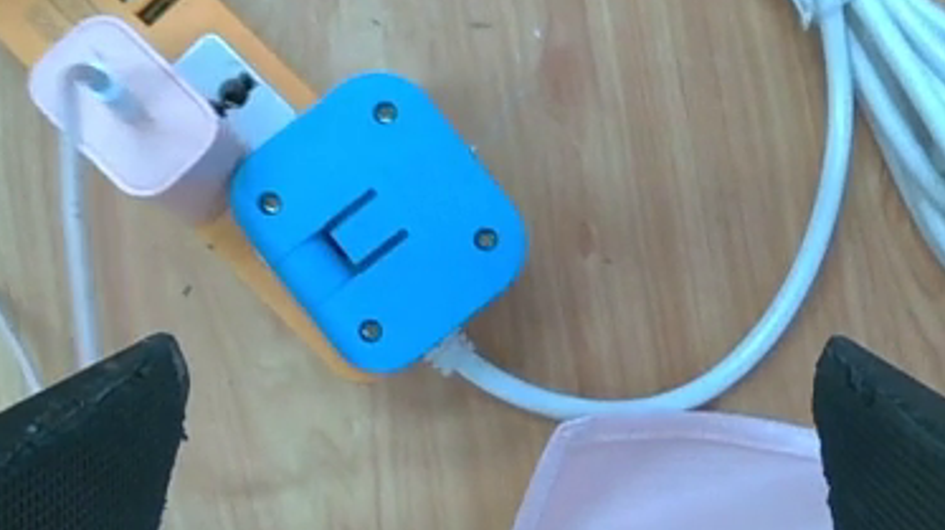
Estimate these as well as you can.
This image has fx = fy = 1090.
Prompt: Which side of the image centre is crowded by the pink plug, left or right?
Response: Left.

Prompt: Which half of the picture (left or right) would you mask so that the pink plug stays visible?
Response: Right.

Prompt: Turn the image a quarter turn anticlockwise: which of the pink plug or the blue plug adapter is then nearer the left-hand edge?
Response: The pink plug.

